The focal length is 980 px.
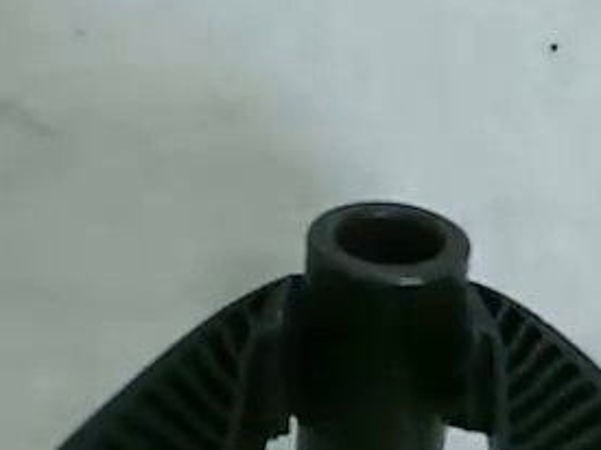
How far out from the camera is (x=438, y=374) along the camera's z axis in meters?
0.12

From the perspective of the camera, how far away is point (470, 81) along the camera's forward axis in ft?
0.46

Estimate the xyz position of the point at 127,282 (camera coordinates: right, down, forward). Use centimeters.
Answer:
(-2.5, 0.9, 15.2)

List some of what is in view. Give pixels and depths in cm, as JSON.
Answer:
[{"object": "black sleeve", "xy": [372, 398], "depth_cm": 12.0}]

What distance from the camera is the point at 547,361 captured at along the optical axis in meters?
0.11

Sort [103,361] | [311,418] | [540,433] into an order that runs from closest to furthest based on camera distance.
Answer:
1. [540,433]
2. [311,418]
3. [103,361]

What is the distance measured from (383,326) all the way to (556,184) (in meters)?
0.04

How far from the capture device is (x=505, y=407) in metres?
0.10

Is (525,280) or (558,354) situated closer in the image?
(558,354)

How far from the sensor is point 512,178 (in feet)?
0.46

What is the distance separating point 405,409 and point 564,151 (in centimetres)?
4.6

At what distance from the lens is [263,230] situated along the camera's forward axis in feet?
0.48

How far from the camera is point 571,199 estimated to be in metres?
0.14

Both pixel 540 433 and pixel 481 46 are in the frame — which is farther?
pixel 481 46

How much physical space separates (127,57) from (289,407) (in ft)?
0.18

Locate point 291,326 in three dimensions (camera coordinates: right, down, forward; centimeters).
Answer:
(-0.1, 1.3, 12.4)

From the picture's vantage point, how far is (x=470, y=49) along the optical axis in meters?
0.14

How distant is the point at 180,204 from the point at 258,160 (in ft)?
0.04
